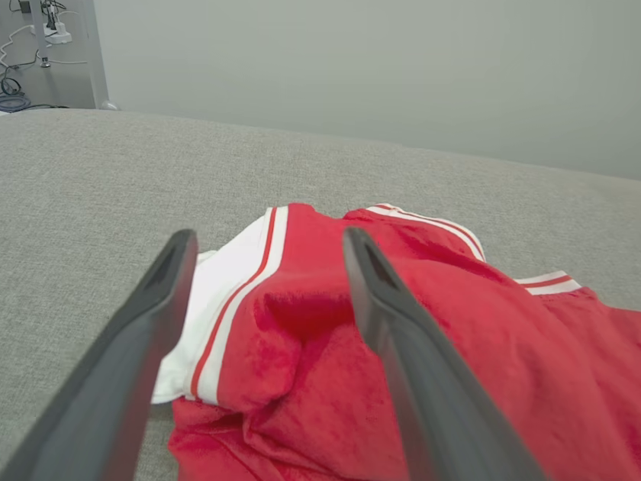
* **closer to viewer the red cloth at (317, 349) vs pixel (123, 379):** pixel (123, 379)
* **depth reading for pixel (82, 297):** 202 mm
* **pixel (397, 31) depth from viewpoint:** 557 mm
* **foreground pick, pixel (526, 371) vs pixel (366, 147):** pixel (526, 371)
